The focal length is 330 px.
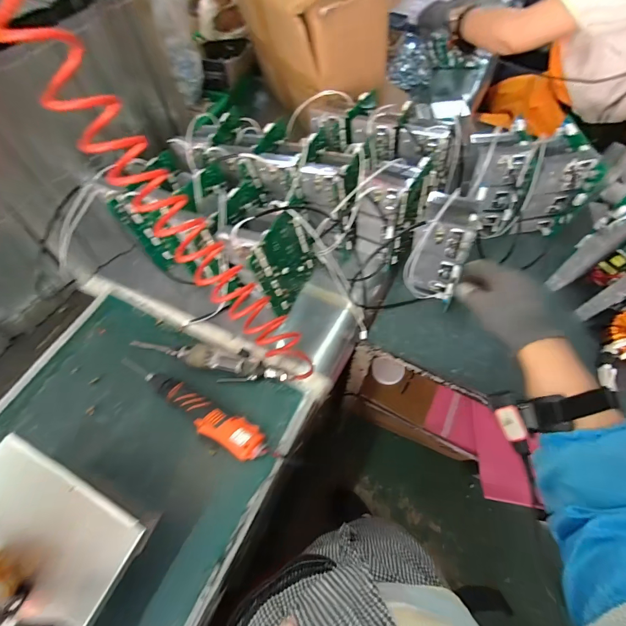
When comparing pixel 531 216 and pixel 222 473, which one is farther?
pixel 531 216

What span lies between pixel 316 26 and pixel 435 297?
569 mm

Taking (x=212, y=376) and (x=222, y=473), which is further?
(x=212, y=376)

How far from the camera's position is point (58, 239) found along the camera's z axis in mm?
618

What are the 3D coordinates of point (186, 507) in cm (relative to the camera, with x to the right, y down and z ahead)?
(-19.5, 29.9, 50.4)

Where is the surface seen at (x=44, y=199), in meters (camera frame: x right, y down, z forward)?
(-0.469, -0.198, 0.572)

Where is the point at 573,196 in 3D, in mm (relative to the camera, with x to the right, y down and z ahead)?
(497, -222, 624)

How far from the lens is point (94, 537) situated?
460mm

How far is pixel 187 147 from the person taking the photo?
2.100 feet

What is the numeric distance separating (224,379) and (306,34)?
0.67 m

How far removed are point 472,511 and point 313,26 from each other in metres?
1.42

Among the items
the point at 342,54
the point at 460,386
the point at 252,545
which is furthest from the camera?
the point at 342,54

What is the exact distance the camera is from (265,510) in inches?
20.16

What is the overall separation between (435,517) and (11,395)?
126.3 cm

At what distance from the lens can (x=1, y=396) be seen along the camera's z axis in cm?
59.4

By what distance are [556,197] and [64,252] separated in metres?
0.96

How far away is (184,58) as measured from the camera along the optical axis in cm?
83.0

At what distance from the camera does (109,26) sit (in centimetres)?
52.8

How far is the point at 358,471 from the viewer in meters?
1.18

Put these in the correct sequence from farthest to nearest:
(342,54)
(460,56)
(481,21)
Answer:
(460,56)
(481,21)
(342,54)

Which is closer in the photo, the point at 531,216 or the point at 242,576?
the point at 242,576

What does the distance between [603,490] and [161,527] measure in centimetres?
55.5

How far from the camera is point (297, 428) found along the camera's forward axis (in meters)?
0.55
